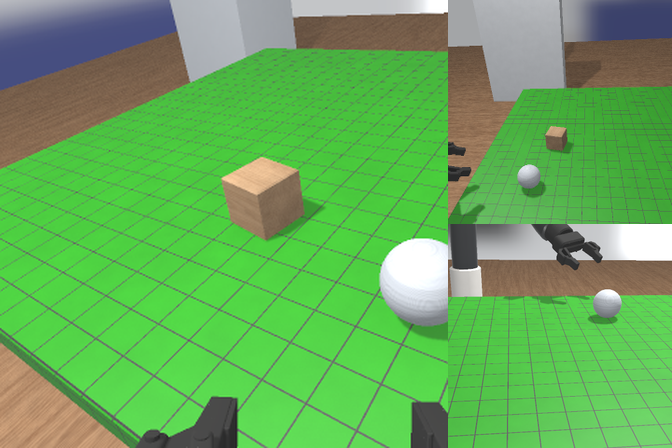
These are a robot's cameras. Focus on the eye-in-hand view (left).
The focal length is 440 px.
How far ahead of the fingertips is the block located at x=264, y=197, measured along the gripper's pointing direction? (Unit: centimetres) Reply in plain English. Moving straight along its axis, the tool tip reaches the level of the block located at x=264, y=197 after 22.0 cm.
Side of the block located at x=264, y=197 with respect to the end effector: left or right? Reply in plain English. In the photo, the block located at x=264, y=197 is found to the left of the gripper.
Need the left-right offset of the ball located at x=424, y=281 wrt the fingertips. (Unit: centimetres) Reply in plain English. To be in line with the ball located at x=424, y=281, the fingertips should slide 6.7 cm to the right.
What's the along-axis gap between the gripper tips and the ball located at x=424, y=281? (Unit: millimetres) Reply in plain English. For the fingertips to be even with the ball located at x=424, y=281, the arm must advance 106 mm.
